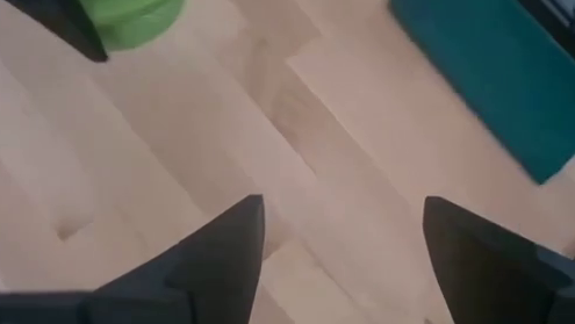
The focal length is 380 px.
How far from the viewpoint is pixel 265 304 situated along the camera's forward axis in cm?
31.2

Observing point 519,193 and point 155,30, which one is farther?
point 519,193

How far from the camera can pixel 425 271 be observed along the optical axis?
325 mm

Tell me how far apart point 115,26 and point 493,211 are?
1.093 feet

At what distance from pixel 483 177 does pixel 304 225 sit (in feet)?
0.575

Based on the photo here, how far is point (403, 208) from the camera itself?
334 millimetres

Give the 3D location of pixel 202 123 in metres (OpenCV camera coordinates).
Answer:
(-0.073, -0.034, 0.336)

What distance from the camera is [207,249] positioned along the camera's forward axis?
73 mm

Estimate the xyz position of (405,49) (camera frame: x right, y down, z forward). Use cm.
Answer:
(11.7, -11.1, 36.2)

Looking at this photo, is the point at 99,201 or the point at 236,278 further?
the point at 99,201

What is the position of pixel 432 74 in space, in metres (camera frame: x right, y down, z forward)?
(0.142, -0.085, 0.359)

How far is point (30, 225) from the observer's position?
312mm

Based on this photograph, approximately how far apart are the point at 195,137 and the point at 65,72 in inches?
4.91

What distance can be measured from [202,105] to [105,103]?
8.1 cm

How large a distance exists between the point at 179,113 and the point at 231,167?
0.217ft

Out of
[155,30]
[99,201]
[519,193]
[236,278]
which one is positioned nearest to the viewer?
[236,278]

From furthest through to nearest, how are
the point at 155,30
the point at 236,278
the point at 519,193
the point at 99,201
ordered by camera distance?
the point at 519,193 > the point at 99,201 > the point at 155,30 > the point at 236,278

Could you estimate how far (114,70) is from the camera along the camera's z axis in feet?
1.115

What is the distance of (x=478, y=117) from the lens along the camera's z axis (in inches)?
13.90

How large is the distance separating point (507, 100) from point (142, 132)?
1.104ft

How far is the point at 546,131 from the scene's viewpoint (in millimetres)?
344

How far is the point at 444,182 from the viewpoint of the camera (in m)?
0.341
